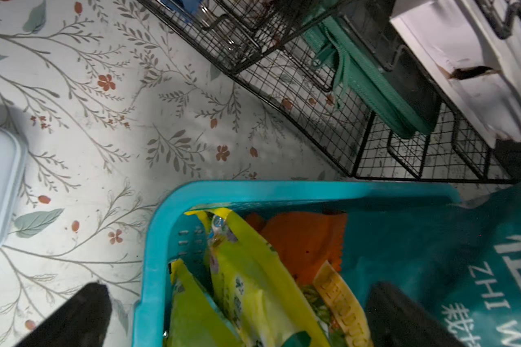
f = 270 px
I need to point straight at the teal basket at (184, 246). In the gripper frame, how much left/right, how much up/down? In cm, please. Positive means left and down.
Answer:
+5, +12
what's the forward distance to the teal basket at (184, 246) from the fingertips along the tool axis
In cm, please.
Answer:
13
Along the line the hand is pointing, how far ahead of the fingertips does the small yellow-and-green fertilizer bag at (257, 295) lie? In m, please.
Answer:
0.04
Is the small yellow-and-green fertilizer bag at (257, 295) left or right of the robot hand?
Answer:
right
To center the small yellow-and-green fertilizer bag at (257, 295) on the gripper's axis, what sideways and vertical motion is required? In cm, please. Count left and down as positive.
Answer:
-1, +6
